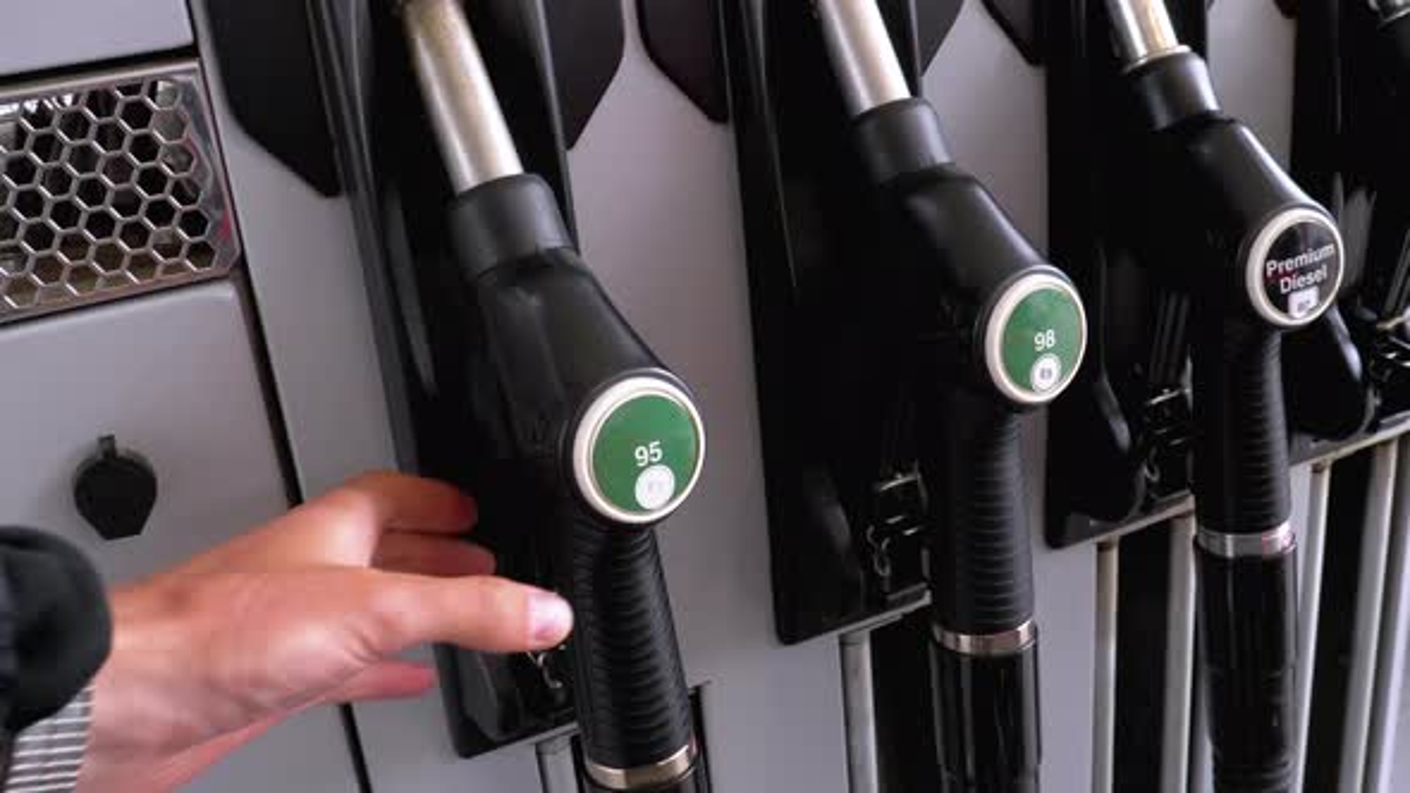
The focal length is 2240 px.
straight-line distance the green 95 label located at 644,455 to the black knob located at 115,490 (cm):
26
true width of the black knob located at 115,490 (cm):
4
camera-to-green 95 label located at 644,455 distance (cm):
97
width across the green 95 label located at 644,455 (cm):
6
